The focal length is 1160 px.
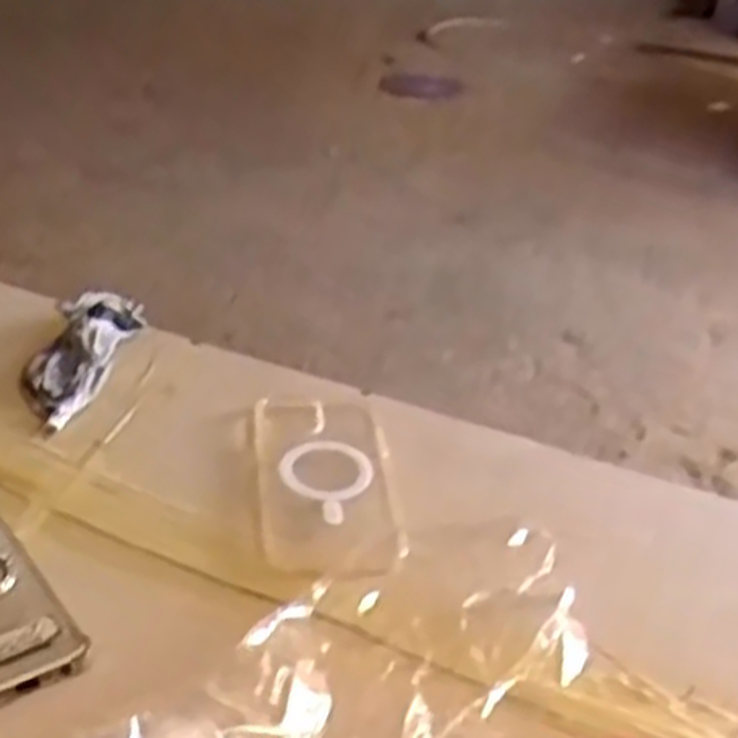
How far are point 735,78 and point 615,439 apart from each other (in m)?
1.263

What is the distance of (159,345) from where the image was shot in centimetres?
81.7

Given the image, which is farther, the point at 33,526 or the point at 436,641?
the point at 33,526

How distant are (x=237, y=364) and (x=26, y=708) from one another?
328 millimetres

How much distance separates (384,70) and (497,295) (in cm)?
115.5

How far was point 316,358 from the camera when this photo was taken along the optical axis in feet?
5.242

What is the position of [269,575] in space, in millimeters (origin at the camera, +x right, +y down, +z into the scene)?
(-56, 115, 637)

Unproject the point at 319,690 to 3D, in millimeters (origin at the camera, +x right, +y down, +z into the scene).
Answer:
(-25, 160, 564)

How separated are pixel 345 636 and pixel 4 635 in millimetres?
176

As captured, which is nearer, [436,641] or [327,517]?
[436,641]

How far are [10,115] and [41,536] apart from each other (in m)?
1.546

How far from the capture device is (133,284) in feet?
6.057

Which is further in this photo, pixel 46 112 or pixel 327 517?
pixel 46 112

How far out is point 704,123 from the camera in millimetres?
2420

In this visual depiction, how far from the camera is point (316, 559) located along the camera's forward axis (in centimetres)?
64.5

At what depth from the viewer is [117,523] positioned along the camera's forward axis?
2.189 ft

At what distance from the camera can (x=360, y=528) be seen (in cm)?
66.0

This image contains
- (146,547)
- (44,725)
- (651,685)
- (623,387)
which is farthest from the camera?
(623,387)

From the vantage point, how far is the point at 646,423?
1.520m

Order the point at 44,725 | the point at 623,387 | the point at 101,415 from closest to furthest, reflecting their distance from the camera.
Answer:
the point at 44,725
the point at 101,415
the point at 623,387

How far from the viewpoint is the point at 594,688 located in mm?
586

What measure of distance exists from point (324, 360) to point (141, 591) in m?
1.000

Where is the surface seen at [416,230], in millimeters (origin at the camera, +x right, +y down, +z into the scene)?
(72, -208, 1799)
